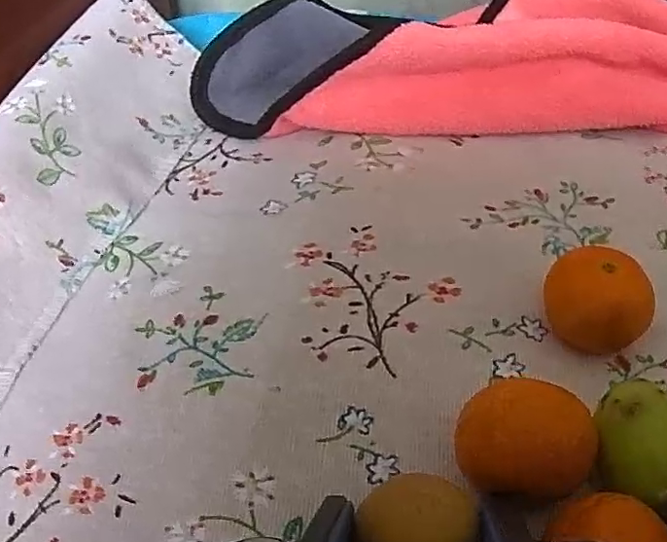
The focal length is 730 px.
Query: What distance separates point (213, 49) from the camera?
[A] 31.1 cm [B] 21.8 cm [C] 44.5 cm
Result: A
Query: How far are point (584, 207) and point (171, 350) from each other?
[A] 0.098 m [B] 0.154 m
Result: B
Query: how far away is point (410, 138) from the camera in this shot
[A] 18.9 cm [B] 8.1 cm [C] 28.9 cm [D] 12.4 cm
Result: C
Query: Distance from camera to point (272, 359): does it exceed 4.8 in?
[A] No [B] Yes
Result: B
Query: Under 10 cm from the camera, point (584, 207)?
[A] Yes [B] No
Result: B
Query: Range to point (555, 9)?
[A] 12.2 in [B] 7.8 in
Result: A
